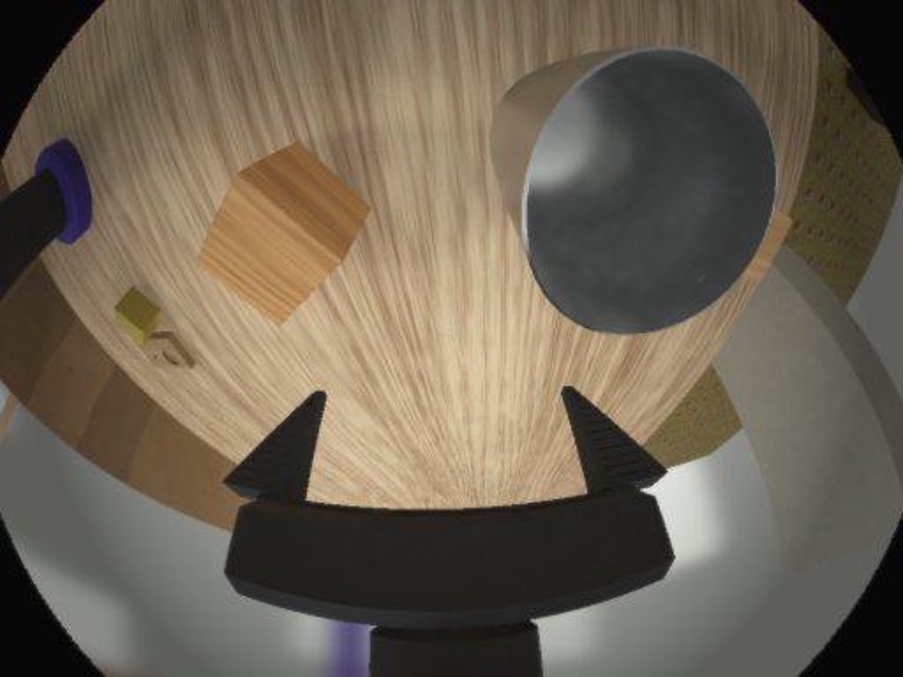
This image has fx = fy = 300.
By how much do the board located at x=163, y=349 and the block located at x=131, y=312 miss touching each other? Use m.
0.010
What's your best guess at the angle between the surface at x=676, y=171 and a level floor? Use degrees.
87
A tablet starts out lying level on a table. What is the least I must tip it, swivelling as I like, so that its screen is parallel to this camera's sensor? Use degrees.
47
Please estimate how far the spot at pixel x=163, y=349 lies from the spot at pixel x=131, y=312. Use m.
0.063
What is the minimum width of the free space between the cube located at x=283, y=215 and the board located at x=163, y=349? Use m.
0.170
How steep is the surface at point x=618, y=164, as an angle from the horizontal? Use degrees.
0
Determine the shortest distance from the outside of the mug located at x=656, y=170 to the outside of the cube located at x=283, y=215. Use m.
0.058
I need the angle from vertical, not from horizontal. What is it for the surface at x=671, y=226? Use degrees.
2
